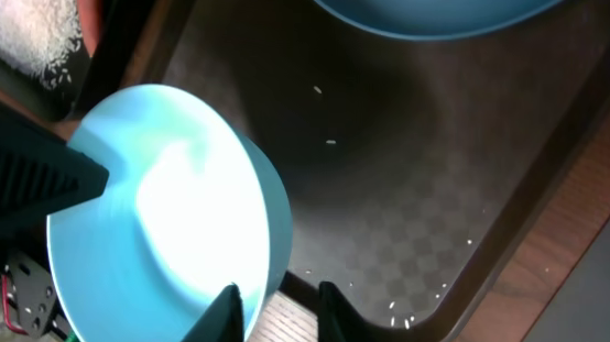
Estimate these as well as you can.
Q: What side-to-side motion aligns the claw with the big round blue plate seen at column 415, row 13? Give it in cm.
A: 9.3 cm to the right
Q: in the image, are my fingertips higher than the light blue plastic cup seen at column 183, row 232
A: no
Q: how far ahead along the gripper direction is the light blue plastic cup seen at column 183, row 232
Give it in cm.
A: about 8.7 cm
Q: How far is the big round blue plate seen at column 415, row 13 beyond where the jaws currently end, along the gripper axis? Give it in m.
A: about 0.186 m
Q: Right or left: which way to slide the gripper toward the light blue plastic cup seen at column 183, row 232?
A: left
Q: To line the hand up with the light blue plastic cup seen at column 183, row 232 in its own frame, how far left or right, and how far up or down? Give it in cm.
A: 4.7 cm to the left; 3.0 cm down
